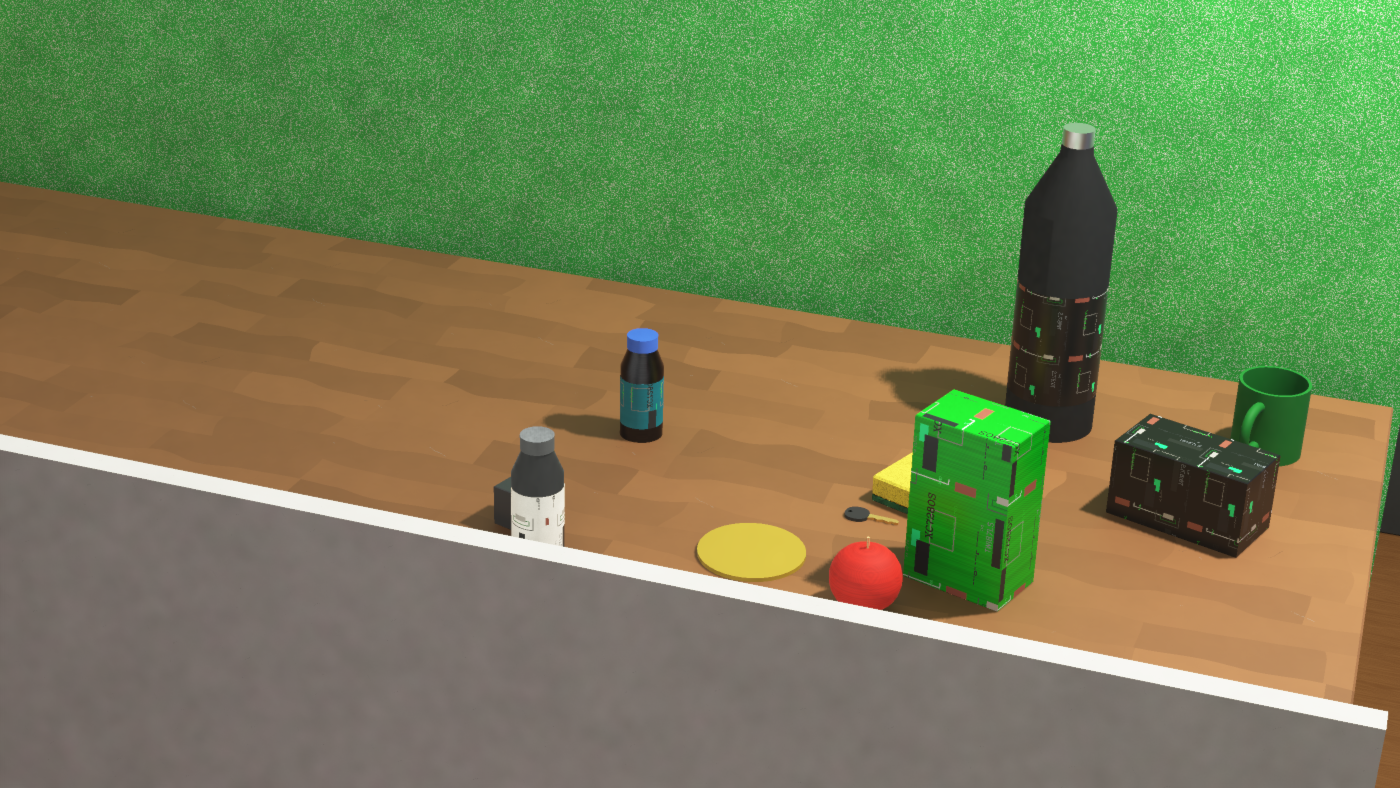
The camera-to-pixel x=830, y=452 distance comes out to 2.13 m.
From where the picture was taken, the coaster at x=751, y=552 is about 1.95 m away.
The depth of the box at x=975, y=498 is 1.85 m.
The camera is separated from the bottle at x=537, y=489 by 1.89 m.
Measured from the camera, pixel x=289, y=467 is 2.08 m away.
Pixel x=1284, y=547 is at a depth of 1.99 m.
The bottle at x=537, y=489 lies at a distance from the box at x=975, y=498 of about 0.37 m.
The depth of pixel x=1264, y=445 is 2.12 m.
